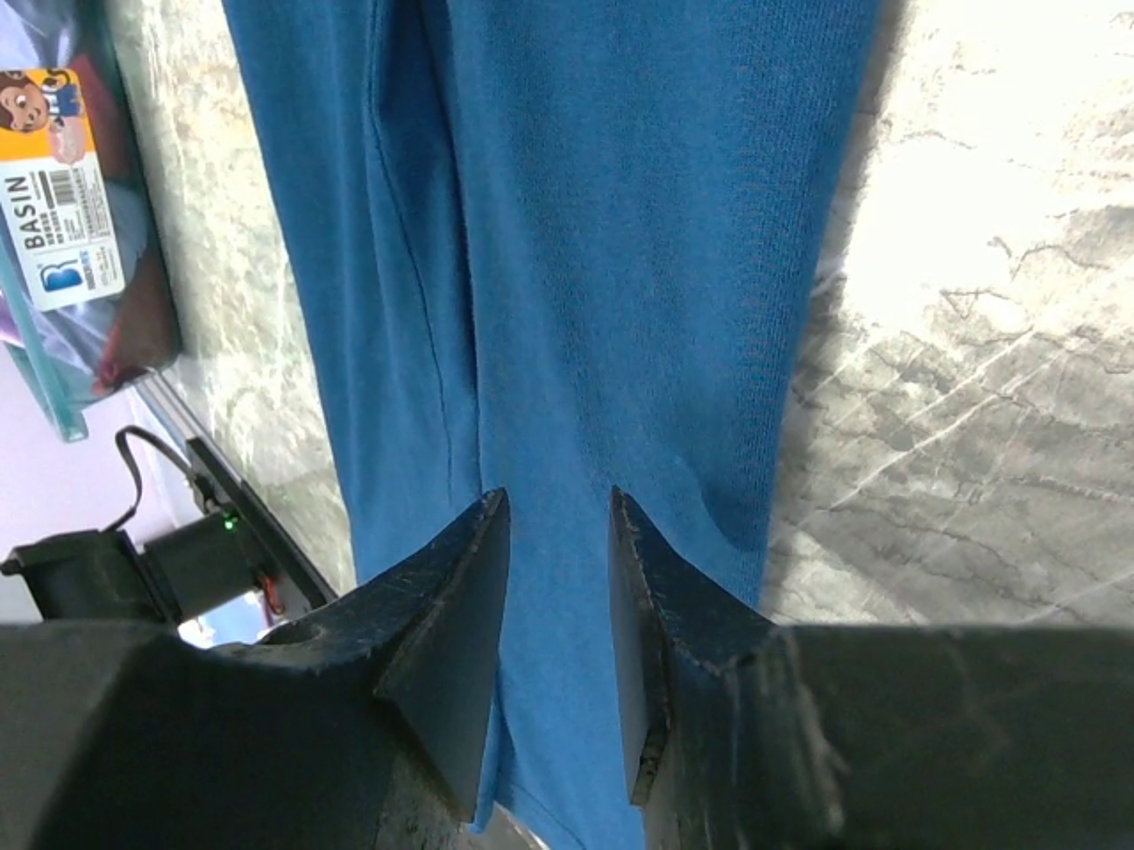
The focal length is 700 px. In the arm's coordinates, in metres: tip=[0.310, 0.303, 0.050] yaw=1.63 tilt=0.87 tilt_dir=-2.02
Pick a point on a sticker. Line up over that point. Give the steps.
Sticker: pixel (54, 193)
Spot straight below the gripper: (652, 457)
Offset right in the picture ≈ -0.369 m
Offset up in the picture ≈ 0.023 m
Picture right, in the arm's axes = (cos(yaw), sin(yaw)) = (cos(1.63), sin(1.63)) = (-0.059, 0.998)
Picture up, in the arm's axes = (-sin(yaw), cos(yaw)) = (-0.998, -0.059)
Move = offset right × picture right + offset up × picture up = -0.369 × (-0.059, 0.998) + 0.023 × (-0.998, -0.059) = (-0.001, -0.370) m
New position = tip + move = (0.310, 0.303) + (-0.001, -0.370) = (0.309, -0.067) m
Distance to move = √((-0.001)² + (-0.370)²) = 0.370 m
Lined up before the move (within 0.02 m)? 0.370 ≥ 0.02, so no
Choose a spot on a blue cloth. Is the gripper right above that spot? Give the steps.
Blue cloth: pixel (553, 204)
Spot straight below the gripper: (652, 457)
Offset right in the picture ≈ -0.031 m
Offset up in the picture ≈ 0.056 m
Picture right, in the arm's axes = (cos(yaw), sin(yaw)) = (cos(1.63), sin(1.63)) = (-0.059, 0.998)
Picture up, in the arm's axes = (-sin(yaw), cos(yaw)) = (-0.998, -0.059)
Move = offset right × picture right + offset up × picture up = -0.031 × (-0.059, 0.998) + 0.056 × (-0.998, -0.059) = (-0.054, -0.034) m
New position = tip + move = (0.310, 0.303) + (-0.054, -0.034) = (0.256, 0.269) m
Distance to move = √((-0.054)² + (-0.034)²) = 0.064 m
Lined up (within 0.02 m)? 0.064 ≥ 0.02, so no
